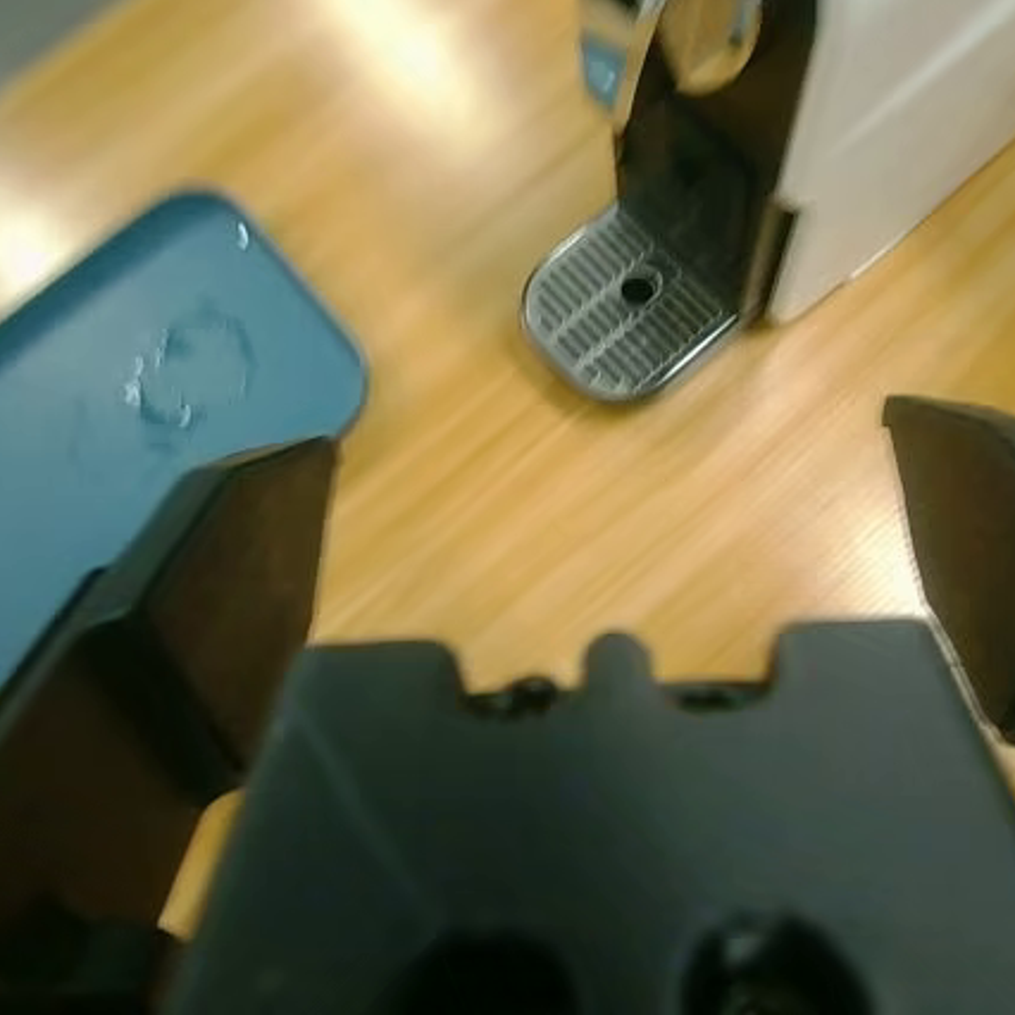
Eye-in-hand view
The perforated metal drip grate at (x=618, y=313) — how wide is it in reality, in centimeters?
It's about 8 centimeters across.
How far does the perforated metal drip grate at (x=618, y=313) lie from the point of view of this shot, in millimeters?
The depth is 321 millimeters.
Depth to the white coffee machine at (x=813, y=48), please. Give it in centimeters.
I'd say 17 centimeters.
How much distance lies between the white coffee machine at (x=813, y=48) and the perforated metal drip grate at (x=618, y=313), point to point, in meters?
Somewhere around 0.16 meters.
